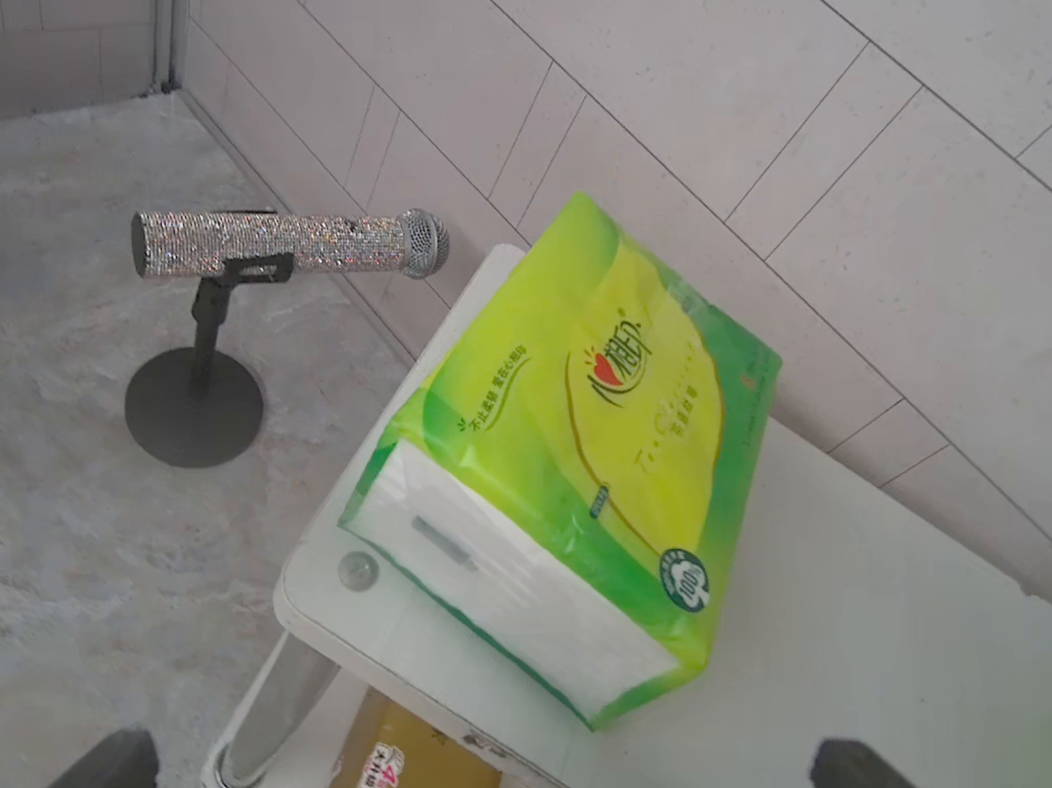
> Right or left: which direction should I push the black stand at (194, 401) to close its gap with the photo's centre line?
right
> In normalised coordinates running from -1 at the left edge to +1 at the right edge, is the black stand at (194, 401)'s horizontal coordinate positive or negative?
negative
